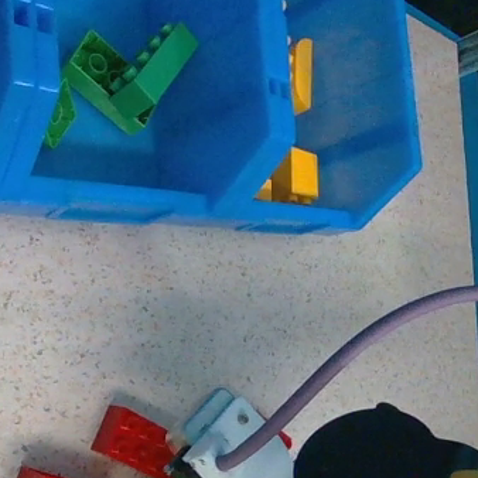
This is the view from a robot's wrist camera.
Does the green brick at pixel (144, 82) measure wider than 1.1 cm across? Return a boolean.
true
